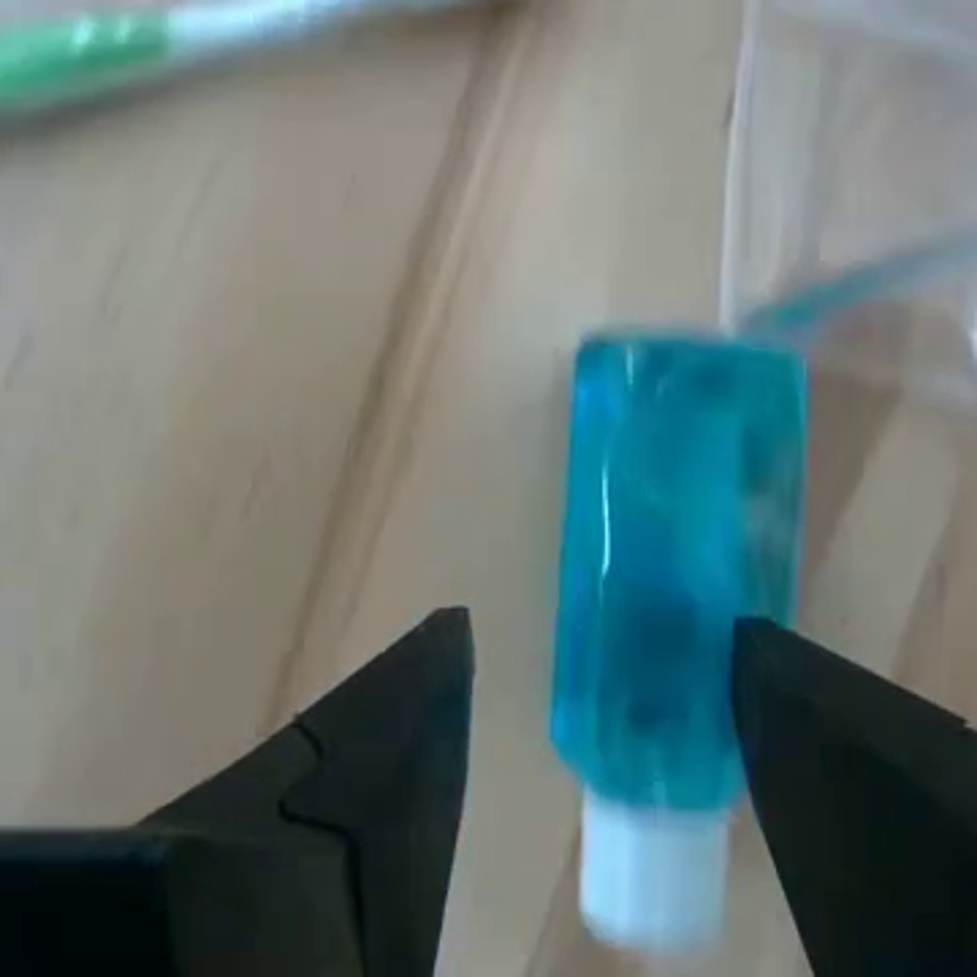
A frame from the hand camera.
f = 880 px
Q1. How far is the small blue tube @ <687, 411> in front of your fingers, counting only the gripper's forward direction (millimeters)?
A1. About 19 mm

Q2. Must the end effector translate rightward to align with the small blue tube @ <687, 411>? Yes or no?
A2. Yes

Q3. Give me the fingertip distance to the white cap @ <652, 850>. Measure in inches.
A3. About 1.4 in

